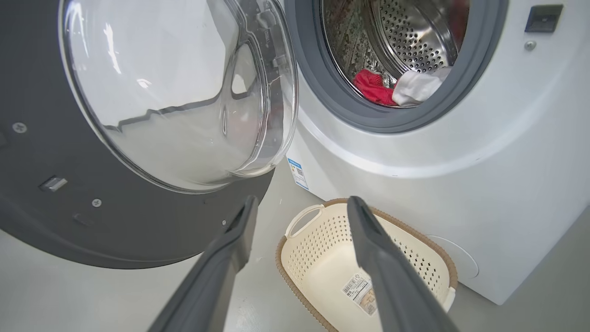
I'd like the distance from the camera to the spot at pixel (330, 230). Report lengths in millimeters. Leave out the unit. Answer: 584
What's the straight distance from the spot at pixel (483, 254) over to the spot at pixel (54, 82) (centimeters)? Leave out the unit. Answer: 57.8
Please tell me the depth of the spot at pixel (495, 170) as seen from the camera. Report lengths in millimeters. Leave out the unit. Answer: 279
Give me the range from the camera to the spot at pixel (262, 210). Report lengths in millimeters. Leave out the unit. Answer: 797
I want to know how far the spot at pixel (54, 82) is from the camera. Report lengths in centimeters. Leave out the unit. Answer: 16.5
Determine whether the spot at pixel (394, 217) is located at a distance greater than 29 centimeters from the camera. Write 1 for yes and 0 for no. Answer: 1
